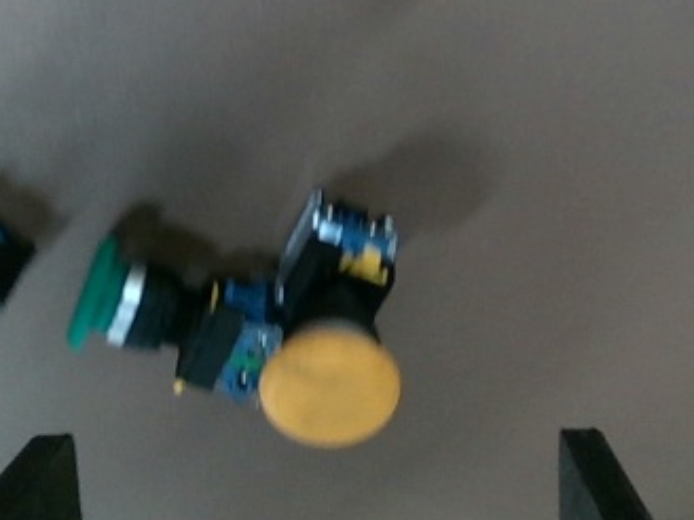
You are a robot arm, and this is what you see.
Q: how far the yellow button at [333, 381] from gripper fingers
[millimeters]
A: 56 mm
